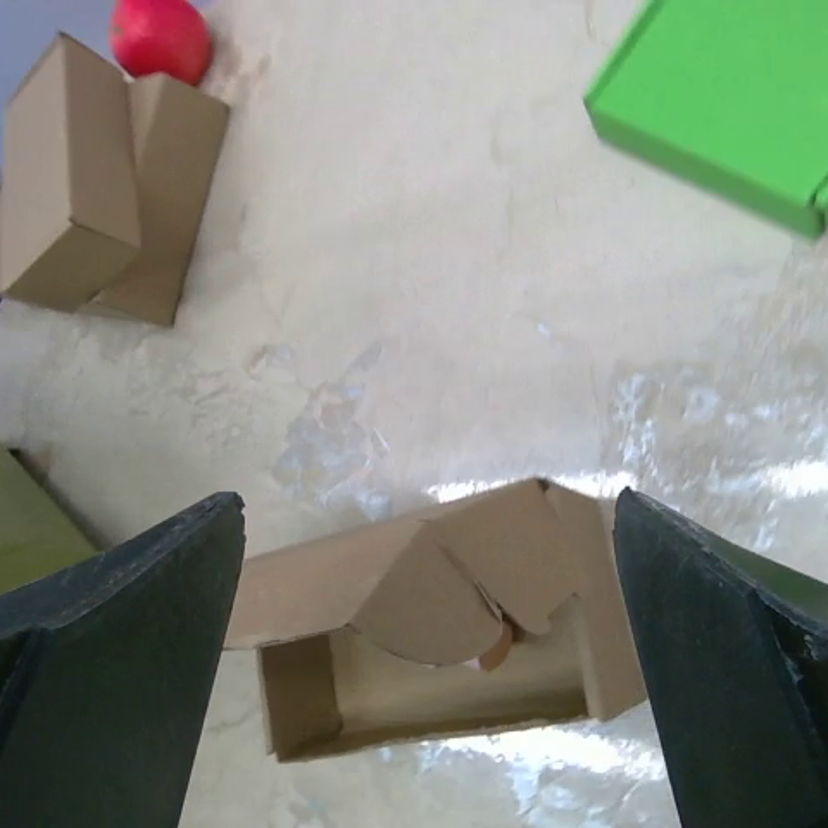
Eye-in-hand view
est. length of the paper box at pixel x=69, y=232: 7.9 inches
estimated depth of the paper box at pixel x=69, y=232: 17.0 inches
